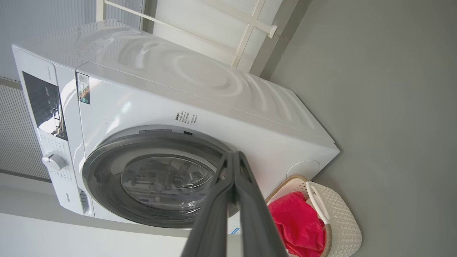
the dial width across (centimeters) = 5.8
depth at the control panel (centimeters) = 39.2
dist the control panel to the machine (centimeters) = 40.5
